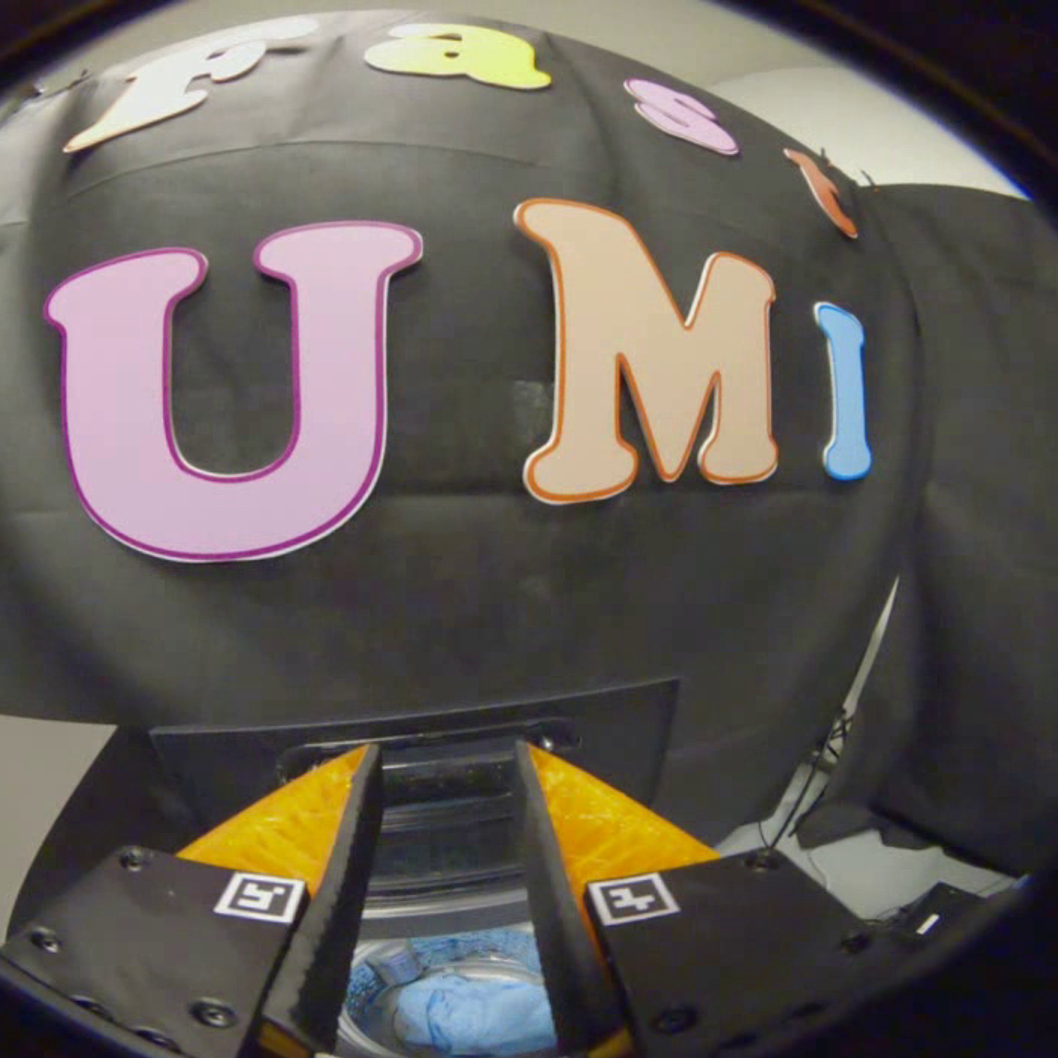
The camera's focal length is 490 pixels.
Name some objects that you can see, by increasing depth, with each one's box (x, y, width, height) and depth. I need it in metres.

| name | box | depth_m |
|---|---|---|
| purple letter U | [45, 222, 378, 339] | 0.270 |
| blue letter I | [813, 302, 59, 178] | 0.515 |

